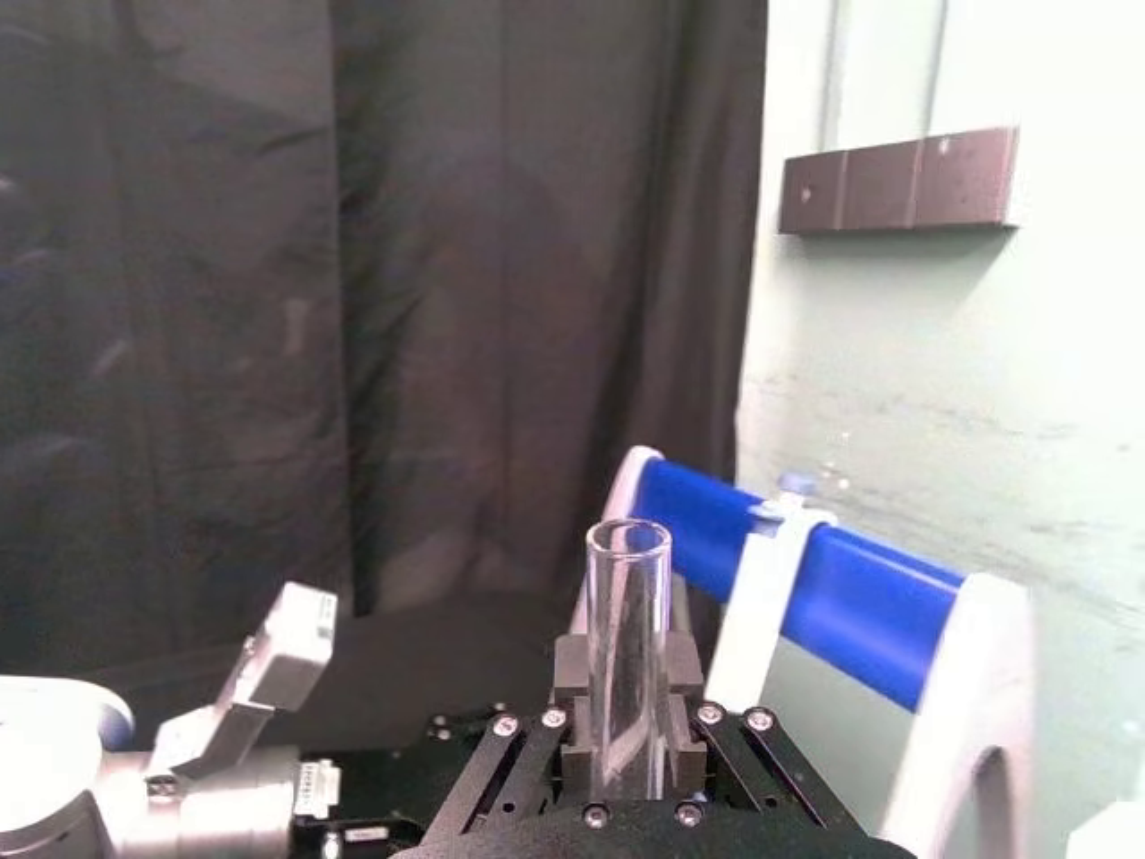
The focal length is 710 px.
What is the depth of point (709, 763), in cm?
13.3
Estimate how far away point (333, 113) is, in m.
0.651
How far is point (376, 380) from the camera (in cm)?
75.3
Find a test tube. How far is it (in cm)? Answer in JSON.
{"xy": [630, 773], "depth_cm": 13.7}
